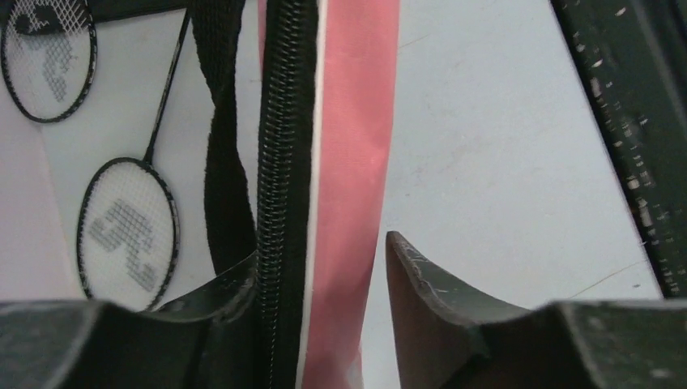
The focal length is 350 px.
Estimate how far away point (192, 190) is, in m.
0.435
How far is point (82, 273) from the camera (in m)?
0.525
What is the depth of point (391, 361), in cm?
6.2
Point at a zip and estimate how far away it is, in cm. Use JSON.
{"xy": [284, 135], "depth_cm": 7.8}
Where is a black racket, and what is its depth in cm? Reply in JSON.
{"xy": [127, 230], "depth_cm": 48.1}
